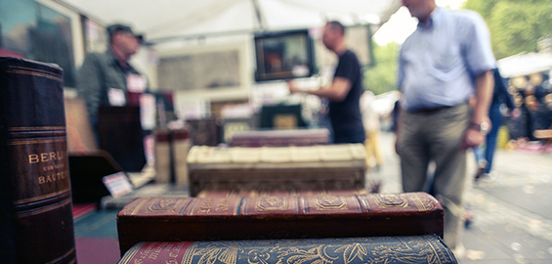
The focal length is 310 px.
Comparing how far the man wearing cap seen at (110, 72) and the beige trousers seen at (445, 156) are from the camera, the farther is the man wearing cap.
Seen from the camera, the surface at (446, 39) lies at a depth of 155 cm.
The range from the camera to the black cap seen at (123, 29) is 241 cm.
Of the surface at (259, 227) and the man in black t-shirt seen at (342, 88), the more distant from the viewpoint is the man in black t-shirt seen at (342, 88).
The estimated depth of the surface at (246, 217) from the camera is 99 cm.
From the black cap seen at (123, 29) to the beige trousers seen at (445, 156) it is 241 cm.
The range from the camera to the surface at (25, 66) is 100 cm.
